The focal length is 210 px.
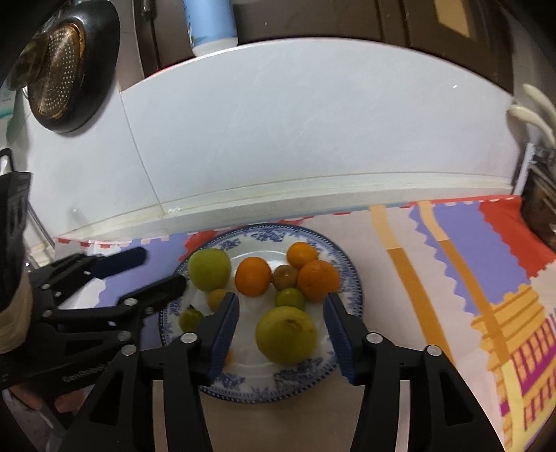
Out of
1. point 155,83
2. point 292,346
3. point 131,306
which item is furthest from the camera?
point 155,83

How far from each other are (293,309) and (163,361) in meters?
0.11

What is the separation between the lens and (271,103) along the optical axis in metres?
0.21

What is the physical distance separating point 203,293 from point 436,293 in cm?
26.4

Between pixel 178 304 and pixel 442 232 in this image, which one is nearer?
pixel 178 304

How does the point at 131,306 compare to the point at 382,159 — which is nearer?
the point at 131,306

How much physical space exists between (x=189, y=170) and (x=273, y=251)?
0.515 feet

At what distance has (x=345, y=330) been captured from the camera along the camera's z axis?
0.270 ft

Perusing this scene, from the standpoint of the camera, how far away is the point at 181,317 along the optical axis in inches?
6.95

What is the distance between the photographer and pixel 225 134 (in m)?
0.23

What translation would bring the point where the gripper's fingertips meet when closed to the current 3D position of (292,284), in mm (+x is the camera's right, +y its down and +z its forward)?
(9, 8, 75)

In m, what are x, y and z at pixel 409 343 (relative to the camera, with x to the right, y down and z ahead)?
(0.119, 0.098, 0.156)

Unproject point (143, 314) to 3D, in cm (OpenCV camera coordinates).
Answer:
(-7.7, 4.2, 9.7)

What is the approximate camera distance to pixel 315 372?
0.15 metres

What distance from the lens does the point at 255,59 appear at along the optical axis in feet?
0.56

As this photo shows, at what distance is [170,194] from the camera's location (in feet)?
0.93

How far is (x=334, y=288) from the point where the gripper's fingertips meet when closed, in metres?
0.08

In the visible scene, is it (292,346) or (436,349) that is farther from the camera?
(292,346)

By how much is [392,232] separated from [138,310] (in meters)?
0.29

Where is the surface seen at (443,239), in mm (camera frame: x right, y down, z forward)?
(232, 0, 241)

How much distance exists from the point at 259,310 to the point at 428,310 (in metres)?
0.18

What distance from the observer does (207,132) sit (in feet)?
0.75

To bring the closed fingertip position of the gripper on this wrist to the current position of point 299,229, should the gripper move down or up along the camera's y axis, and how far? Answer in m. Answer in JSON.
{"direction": "up", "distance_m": 0.049}

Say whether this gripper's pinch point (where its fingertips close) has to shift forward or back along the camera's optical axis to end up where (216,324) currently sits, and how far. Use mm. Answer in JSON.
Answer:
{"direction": "back", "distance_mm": 44}

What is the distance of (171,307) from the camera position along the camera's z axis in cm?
20.8

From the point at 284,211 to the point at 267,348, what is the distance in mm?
192

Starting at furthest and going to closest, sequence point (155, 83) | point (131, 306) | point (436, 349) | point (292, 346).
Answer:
point (155, 83) → point (292, 346) → point (131, 306) → point (436, 349)
